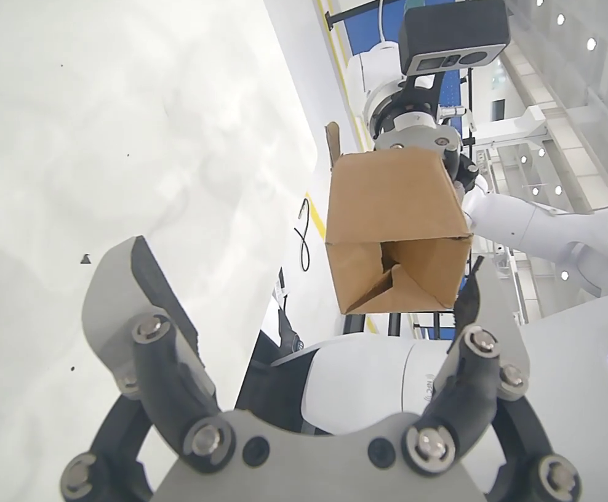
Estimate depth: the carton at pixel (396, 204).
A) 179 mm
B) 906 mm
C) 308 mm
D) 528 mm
A
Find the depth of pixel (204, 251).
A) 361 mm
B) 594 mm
A
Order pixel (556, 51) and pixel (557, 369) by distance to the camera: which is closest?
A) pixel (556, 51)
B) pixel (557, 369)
B
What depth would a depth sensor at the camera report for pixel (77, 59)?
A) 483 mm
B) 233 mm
B
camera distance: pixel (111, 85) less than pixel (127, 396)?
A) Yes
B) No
B
